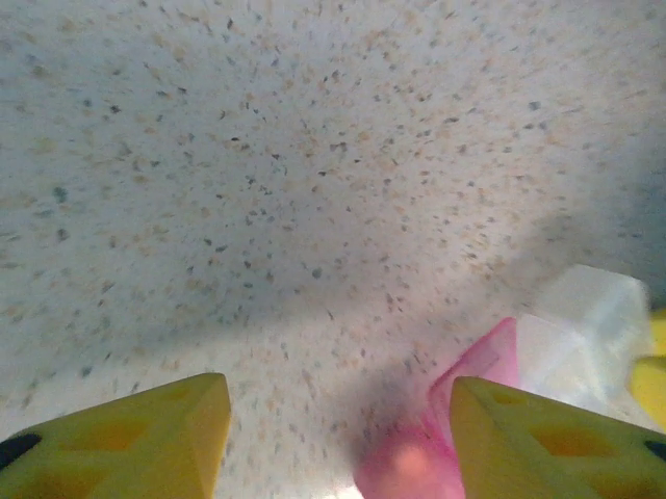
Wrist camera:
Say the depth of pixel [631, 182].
about 17.1 cm
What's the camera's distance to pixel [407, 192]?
about 14.5 cm
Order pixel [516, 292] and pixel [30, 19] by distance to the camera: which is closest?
pixel [30, 19]
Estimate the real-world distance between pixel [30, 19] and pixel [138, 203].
about 6.0 cm
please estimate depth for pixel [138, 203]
about 12.2 cm
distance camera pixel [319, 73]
about 13.8 cm
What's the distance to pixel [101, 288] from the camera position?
about 11.9 cm
